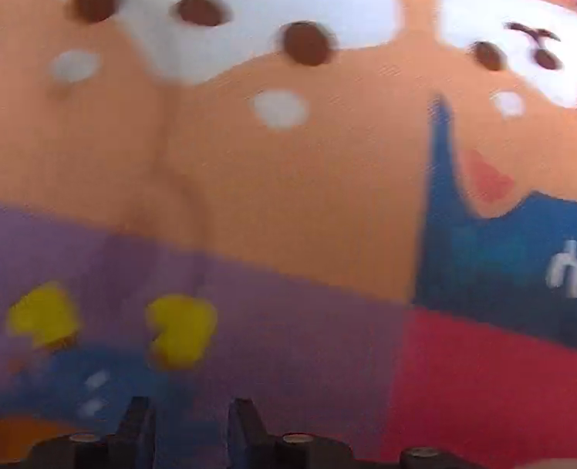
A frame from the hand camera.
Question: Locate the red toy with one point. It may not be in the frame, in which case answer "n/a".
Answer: n/a

Question: Where along the depth axis is the patterned mat located at [180, 140], counting from the camera in cm? Tell me briefly. It may not be in the frame, in which case answer "n/a".
Answer: Approximately 19.7 cm.

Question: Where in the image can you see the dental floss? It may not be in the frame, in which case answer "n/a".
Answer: n/a

